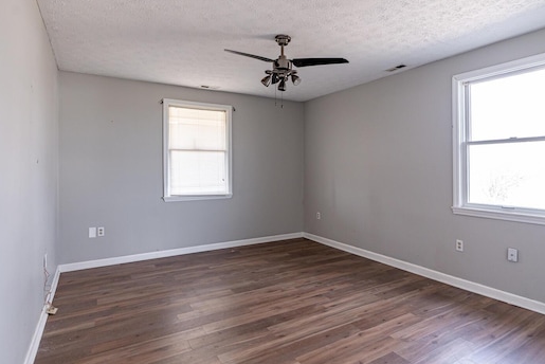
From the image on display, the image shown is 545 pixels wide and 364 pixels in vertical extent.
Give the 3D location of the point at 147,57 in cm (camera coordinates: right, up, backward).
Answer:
(-140, 140, -354)

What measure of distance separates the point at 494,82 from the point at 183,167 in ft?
13.6

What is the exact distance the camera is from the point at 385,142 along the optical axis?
14.1ft

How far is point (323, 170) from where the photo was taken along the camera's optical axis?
18.2 feet

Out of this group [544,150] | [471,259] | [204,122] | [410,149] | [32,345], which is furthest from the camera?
[204,122]

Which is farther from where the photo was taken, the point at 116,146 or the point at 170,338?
the point at 116,146

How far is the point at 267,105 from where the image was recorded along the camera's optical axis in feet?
18.2

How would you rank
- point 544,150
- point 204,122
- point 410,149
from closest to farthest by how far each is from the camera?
point 544,150, point 410,149, point 204,122

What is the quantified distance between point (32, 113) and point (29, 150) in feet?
0.97

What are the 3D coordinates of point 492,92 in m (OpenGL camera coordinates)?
(2.29, 0.93, -3.16)

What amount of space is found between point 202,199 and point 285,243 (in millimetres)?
1614

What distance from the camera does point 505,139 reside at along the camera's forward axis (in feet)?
10.0

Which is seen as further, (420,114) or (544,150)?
(420,114)

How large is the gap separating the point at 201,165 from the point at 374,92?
2.84 meters

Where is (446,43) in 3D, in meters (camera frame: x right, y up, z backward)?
(1.77, 1.41, -3.10)

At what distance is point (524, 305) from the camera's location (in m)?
2.93

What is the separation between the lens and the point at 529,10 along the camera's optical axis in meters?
2.40

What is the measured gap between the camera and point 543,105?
9.13 feet

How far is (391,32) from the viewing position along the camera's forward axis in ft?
9.39

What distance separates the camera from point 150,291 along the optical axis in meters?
3.48

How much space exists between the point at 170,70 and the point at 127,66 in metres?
0.50

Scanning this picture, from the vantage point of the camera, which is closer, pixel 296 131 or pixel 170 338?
pixel 170 338

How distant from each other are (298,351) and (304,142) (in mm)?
4156
